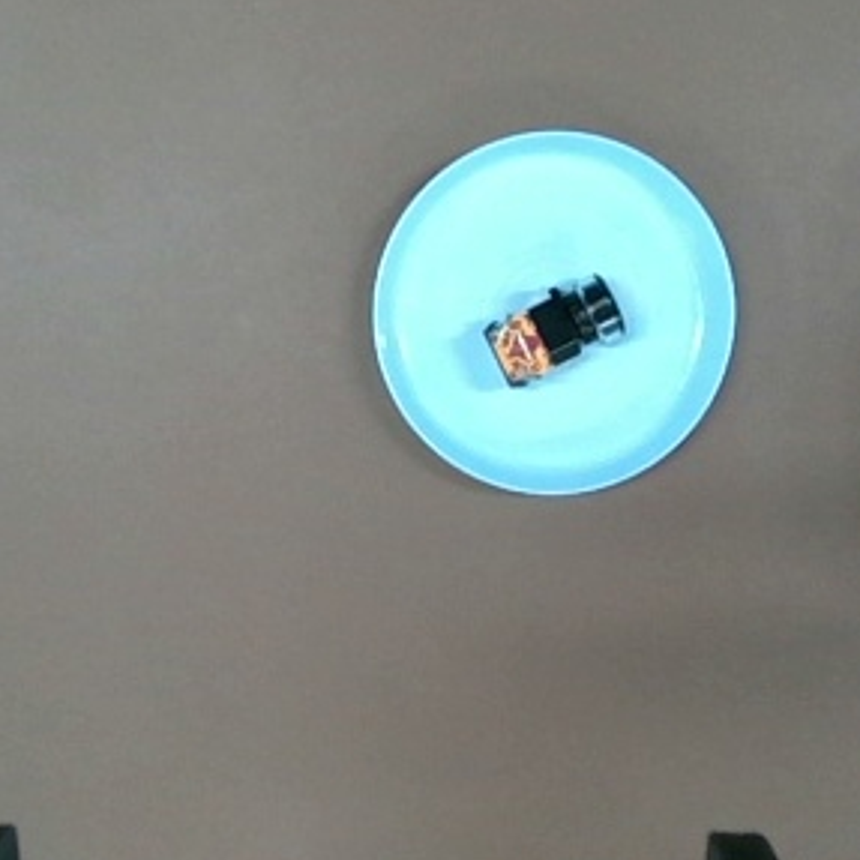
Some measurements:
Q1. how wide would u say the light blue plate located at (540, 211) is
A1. Roughly 18.6 cm

